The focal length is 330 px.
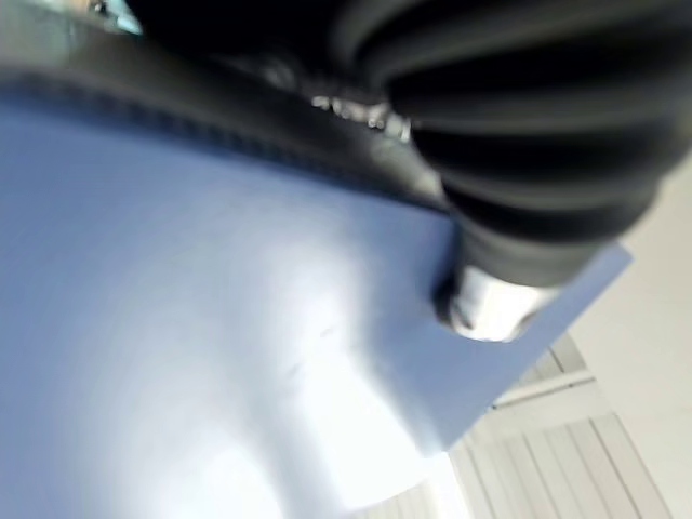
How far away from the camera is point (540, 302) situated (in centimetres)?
8.1

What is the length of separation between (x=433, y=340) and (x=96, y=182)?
3.60 inches

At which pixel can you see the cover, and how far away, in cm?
(217, 325), 6.5 cm

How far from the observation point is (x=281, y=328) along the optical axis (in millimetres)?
73

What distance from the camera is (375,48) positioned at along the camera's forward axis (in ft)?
0.172

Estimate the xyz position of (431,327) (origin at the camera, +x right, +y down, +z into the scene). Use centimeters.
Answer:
(2.4, 1.8, 9.9)

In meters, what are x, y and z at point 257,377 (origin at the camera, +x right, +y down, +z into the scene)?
(-0.023, 0.027, 0.079)

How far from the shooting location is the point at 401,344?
0.097 metres

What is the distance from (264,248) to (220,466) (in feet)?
0.242

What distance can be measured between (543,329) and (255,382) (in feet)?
0.406

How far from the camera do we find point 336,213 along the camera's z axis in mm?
63

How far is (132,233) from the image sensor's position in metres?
0.051

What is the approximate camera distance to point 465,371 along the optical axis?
0.131m

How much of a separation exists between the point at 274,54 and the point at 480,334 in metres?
0.084

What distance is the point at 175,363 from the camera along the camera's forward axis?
67 mm

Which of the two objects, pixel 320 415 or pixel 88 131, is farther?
pixel 320 415

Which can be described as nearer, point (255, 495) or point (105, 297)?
point (105, 297)

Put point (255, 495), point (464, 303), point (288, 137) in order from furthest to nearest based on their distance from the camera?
point (255, 495) → point (464, 303) → point (288, 137)
